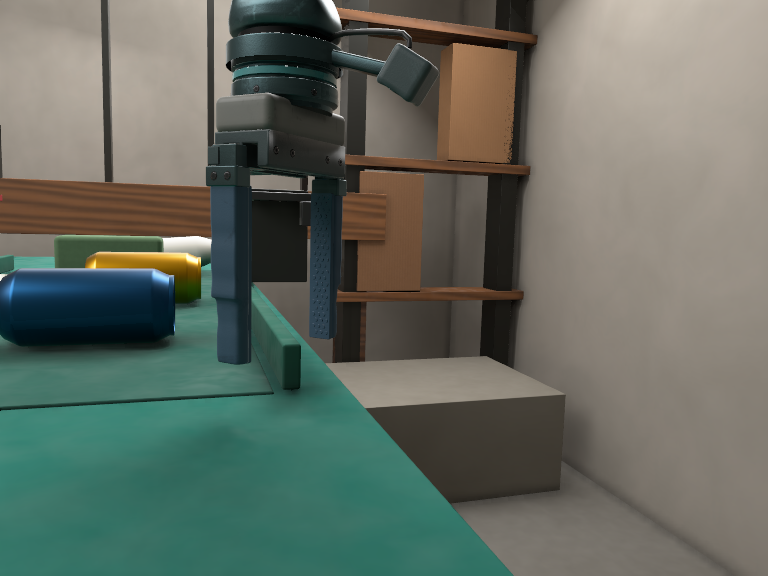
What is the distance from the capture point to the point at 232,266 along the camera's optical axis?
326mm

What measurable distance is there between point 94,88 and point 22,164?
43.1 cm

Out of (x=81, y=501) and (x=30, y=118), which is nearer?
(x=81, y=501)

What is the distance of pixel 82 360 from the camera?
45.1 centimetres

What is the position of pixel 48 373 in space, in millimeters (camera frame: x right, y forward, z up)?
(-229, 412, -58)

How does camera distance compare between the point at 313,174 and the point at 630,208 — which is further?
the point at 630,208

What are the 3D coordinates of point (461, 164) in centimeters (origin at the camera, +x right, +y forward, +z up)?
(29.6, 230.5, 47.2)

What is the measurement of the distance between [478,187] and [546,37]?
748 mm

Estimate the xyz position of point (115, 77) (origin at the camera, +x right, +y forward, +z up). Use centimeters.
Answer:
(-113.6, 255.1, 89.0)

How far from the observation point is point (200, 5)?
2618mm

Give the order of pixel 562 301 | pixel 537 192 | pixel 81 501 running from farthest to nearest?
1. pixel 537 192
2. pixel 562 301
3. pixel 81 501

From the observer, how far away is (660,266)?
1.732 meters

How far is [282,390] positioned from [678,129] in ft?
5.332

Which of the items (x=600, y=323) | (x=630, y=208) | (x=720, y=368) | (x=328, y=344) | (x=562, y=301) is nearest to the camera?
(x=720, y=368)

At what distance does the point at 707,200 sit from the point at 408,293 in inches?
42.29

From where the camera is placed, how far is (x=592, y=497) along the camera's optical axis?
1911mm

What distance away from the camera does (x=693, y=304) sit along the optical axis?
5.311 ft

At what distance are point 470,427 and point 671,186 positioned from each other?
35.57 inches

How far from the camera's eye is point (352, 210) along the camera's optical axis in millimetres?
2187

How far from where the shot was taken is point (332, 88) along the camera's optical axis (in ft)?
1.163

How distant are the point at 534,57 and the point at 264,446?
2.377 meters

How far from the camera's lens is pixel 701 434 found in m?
1.596
